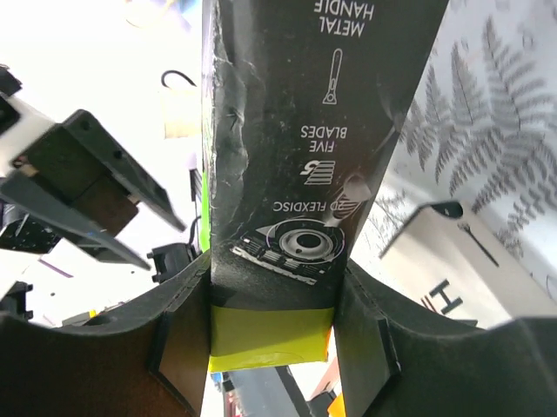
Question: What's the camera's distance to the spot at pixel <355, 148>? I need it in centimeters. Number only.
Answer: 9.0

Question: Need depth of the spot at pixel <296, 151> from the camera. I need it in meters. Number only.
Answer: 0.088

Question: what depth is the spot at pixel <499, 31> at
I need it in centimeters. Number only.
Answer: 16.3

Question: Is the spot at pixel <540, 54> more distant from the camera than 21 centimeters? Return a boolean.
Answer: False

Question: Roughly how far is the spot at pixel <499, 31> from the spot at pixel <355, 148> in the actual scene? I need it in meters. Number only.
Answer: 0.134

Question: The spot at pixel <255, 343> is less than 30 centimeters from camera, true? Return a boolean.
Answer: True

